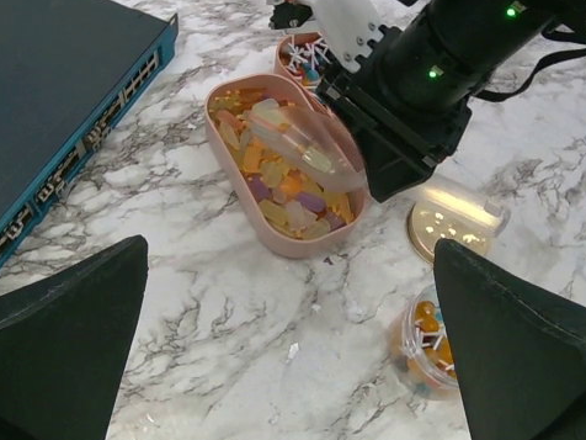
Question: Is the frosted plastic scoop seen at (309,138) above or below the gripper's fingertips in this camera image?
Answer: Above.

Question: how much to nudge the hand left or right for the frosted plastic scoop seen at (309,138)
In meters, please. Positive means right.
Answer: 0.005

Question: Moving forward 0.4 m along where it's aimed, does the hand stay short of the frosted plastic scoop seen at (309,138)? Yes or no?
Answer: No.

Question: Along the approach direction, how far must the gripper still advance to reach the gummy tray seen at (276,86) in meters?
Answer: 0.319

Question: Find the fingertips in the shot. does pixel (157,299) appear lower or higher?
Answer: Lower.

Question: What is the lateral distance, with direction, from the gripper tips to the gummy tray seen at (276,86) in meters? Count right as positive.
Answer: -0.029

